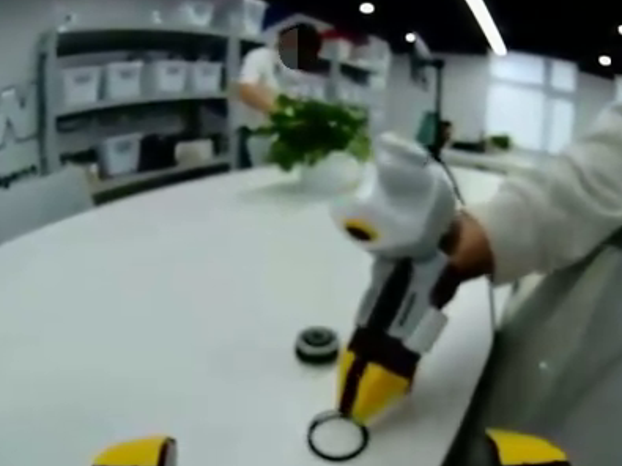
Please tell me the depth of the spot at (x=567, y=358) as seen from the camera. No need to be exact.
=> 20 cm
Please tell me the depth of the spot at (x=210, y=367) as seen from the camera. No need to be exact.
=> 29 cm
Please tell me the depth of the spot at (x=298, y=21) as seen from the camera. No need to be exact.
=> 344 cm
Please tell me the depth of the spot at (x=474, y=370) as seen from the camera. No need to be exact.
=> 28 cm
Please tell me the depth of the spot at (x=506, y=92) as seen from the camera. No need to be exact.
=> 426 cm
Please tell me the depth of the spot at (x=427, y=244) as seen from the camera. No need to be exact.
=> 22 cm
